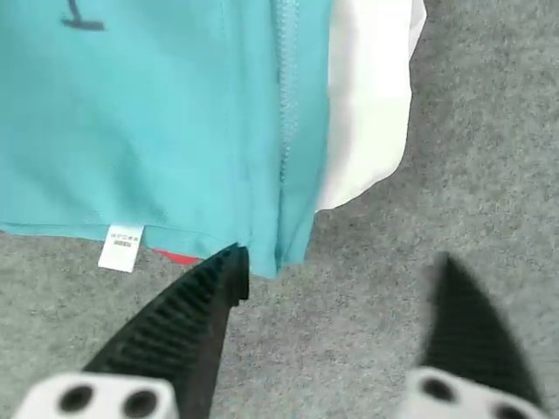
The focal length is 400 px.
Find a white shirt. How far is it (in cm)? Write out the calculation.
Location: (367, 114)
Endpoints: (329, 102), (409, 107)
Size in the image = √((409 - 329)² + (107 - 102)²) = 80 px
Actual size ≈ 3.2 cm
Depth = focal length × actual size / size in the image = 400 × 3.2 / 80 = 16.0 cm
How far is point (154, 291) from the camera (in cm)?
23.6
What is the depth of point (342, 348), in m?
0.25
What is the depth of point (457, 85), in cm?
21.2
